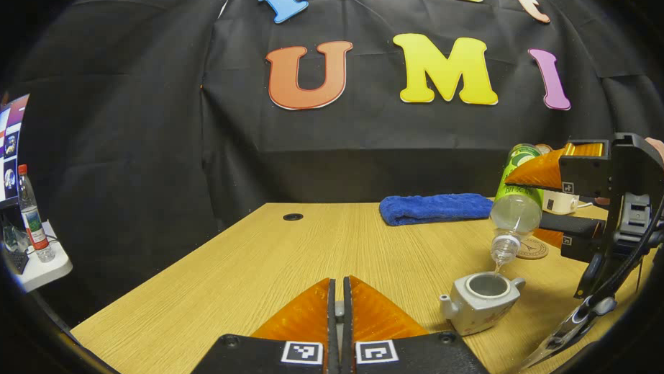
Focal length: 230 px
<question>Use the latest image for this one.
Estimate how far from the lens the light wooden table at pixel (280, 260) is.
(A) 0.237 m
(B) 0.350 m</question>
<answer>(B) 0.350 m</answer>
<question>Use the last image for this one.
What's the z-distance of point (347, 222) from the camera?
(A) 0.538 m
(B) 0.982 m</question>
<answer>(A) 0.538 m</answer>
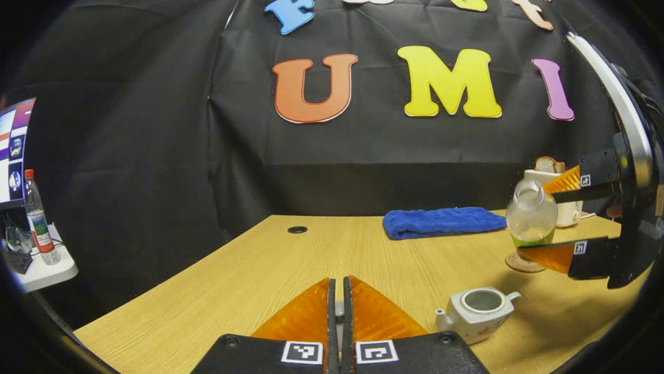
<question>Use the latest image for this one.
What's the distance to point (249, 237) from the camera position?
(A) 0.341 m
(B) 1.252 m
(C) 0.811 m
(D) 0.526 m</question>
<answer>(D) 0.526 m</answer>
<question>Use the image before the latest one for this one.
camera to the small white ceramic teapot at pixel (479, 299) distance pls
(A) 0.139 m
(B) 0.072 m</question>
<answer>(A) 0.139 m</answer>
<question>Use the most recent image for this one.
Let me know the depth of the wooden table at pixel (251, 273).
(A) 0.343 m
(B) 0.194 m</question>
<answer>(A) 0.343 m</answer>
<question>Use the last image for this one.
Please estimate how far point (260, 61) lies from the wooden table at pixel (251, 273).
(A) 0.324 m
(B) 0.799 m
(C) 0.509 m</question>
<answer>(B) 0.799 m</answer>
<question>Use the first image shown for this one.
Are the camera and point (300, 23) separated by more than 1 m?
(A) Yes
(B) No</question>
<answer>(B) No</answer>
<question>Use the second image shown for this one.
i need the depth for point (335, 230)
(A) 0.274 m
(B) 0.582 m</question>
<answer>(B) 0.582 m</answer>
